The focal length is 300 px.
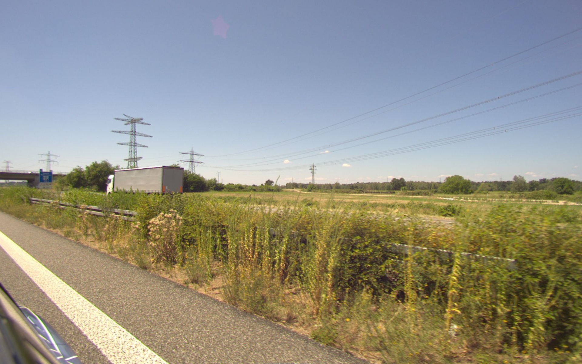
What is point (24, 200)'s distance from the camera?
18.5 metres

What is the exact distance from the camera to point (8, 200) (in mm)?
20507

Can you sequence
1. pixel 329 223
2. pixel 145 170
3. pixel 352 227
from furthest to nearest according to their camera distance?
pixel 145 170 → pixel 329 223 → pixel 352 227

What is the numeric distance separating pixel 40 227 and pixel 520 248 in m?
14.4

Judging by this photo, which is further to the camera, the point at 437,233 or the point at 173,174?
the point at 173,174

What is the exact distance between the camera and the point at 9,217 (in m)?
15.5

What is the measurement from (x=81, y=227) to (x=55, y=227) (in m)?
0.87

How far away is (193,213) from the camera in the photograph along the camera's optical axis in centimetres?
674

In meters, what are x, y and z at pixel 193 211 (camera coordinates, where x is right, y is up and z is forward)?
(-2.08, -0.66, 6.73)

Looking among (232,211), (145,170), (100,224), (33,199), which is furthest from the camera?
(145,170)

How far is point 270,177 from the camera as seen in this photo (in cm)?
425

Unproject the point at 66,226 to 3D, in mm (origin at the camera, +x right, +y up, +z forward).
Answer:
(-7435, -1492, 10220)

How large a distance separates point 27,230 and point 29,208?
7.27 metres

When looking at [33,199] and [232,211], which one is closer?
[232,211]

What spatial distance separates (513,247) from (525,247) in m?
0.25

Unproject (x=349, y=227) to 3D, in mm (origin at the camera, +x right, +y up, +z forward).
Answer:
(2547, -1859, 12322)

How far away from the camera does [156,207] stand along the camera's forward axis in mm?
7729

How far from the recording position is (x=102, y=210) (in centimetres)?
1025

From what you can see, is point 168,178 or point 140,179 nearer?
point 168,178

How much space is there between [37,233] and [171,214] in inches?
233

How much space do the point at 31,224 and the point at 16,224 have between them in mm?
524

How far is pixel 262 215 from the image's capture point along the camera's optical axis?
6076 millimetres

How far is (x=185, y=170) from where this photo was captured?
3263cm
